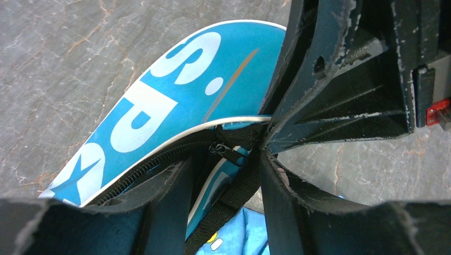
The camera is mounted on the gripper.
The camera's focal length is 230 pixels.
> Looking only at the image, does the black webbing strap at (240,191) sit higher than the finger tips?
No.
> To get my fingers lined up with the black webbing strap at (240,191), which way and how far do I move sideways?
It comes to 0.9 centimeters to the right.
